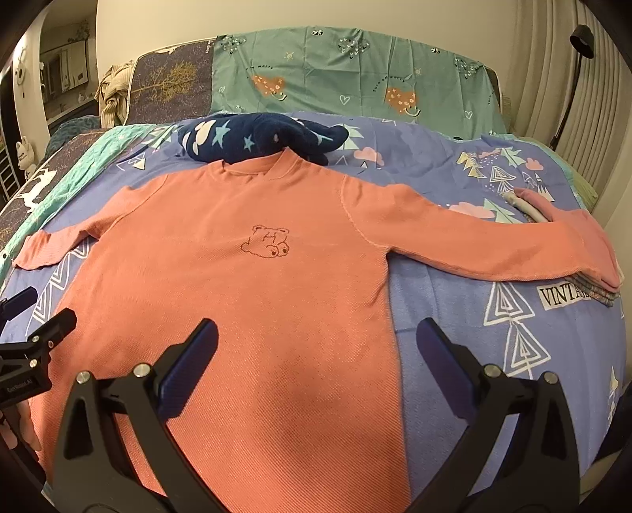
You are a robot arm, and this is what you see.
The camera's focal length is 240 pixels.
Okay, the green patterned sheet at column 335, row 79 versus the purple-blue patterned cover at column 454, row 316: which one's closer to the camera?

The purple-blue patterned cover.

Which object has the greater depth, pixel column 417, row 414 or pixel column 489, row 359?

Pixel column 489, row 359.

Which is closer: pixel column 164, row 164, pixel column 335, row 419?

Pixel column 335, row 419.

